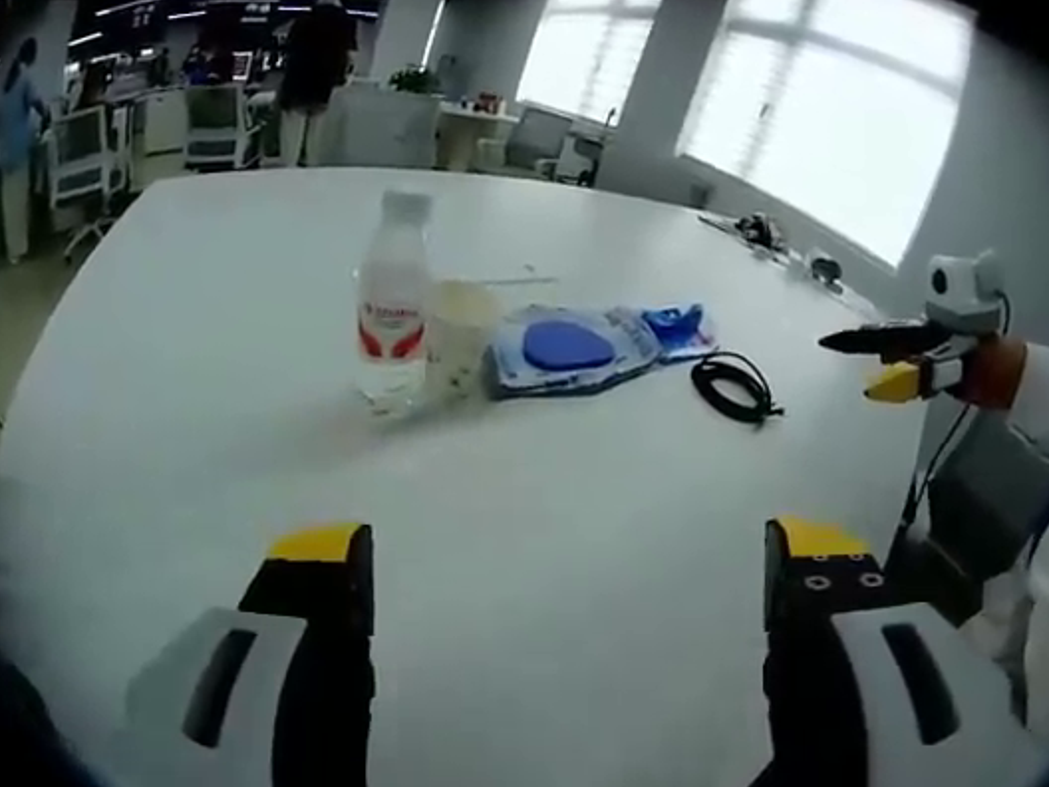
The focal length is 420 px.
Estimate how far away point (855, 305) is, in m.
1.302
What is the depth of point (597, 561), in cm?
25.6
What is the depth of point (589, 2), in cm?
311.6
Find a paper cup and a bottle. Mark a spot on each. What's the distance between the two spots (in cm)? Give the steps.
Paper cup: pixel (461, 316), depth ≈ 31.6 cm
Bottle: pixel (394, 283), depth ≈ 24.2 cm
Gap in the image plane ≈ 3.1 cm
Depth gap = 31.6 − 24.2 = 7.4 cm
Distance = √(gap in the image plane² + depth gap²) = √(3.1² + 7.4²) = 8.0 cm
